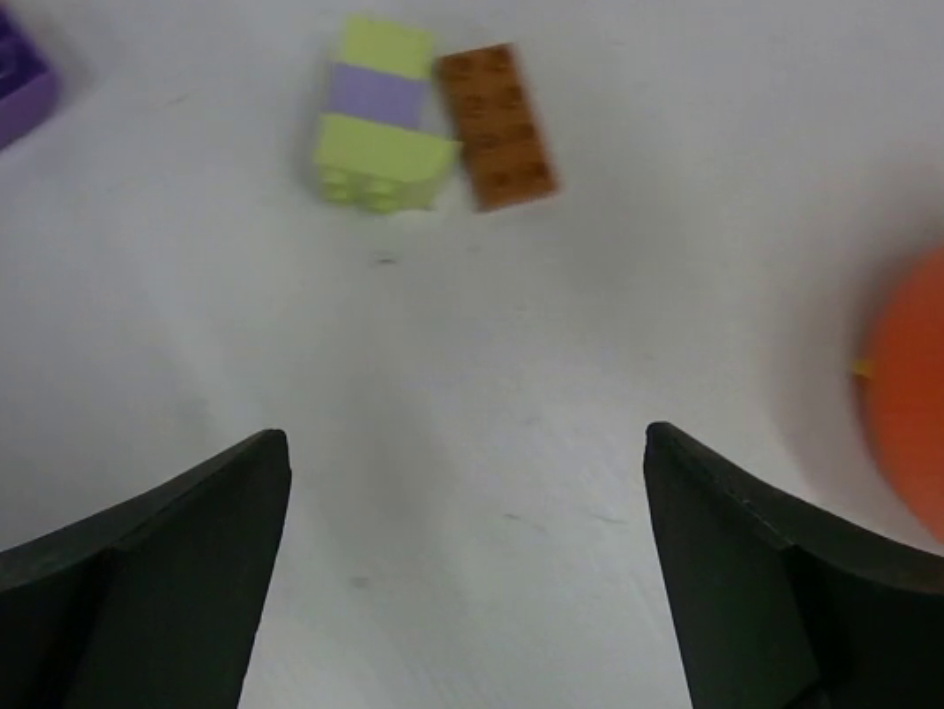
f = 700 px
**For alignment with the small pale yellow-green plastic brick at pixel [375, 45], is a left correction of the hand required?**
yes

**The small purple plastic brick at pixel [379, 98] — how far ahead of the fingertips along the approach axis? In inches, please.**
Around 5.7 inches to go.

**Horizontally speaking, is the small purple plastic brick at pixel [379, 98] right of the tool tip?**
no

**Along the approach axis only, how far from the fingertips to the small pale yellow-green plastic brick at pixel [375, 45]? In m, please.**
0.161 meters along the approach axis.

